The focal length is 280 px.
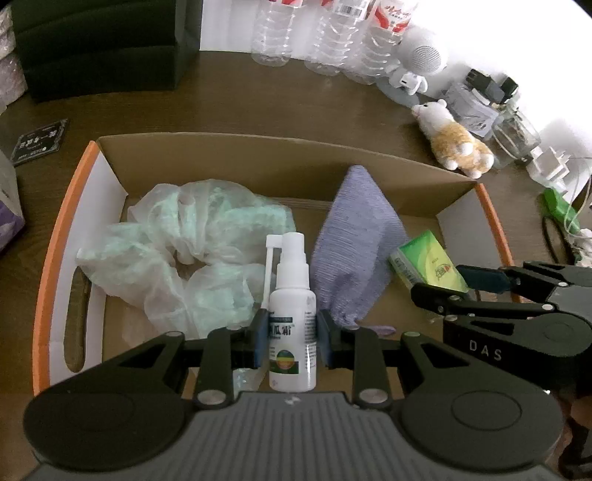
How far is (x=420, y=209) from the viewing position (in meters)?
0.263

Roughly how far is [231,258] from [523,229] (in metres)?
0.453

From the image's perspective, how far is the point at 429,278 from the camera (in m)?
0.196

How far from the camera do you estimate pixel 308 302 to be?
14.8 cm

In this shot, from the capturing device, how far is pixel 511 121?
1.052 feet

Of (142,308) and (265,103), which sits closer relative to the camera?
(142,308)

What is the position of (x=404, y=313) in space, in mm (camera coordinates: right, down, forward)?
(95, 56, 223)

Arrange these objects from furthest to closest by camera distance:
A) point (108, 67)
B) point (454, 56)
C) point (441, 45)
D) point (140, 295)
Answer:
point (454, 56) → point (441, 45) → point (108, 67) → point (140, 295)

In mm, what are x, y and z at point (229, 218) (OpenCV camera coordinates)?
(-41, -20, 173)

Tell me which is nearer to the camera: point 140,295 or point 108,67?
point 140,295

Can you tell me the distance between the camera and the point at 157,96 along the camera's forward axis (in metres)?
0.271

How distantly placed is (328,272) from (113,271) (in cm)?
13.6

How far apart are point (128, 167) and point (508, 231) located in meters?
0.469

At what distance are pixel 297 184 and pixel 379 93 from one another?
0.938 feet

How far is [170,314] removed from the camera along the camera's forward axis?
0.472 feet

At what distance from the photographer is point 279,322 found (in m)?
0.143

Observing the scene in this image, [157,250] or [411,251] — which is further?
[411,251]

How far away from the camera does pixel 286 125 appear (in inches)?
11.47

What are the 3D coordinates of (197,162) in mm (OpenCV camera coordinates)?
(-70, -63, 186)

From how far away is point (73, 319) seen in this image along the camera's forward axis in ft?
0.408

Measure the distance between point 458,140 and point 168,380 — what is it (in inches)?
14.64

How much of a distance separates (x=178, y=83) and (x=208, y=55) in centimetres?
9.9

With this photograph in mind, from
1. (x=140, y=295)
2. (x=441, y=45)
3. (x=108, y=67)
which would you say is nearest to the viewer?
(x=140, y=295)
